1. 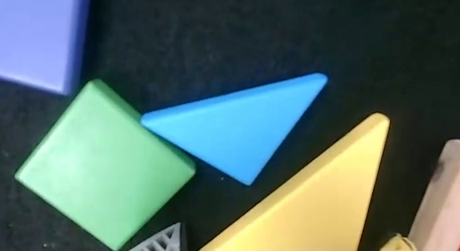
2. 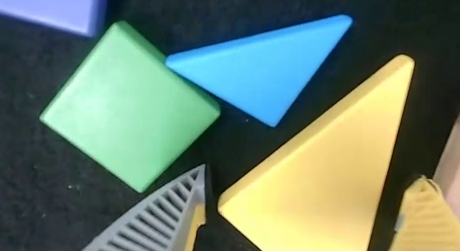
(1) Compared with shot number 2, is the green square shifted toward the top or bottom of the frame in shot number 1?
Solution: bottom
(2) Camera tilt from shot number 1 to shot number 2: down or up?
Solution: down
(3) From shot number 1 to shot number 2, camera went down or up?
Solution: down
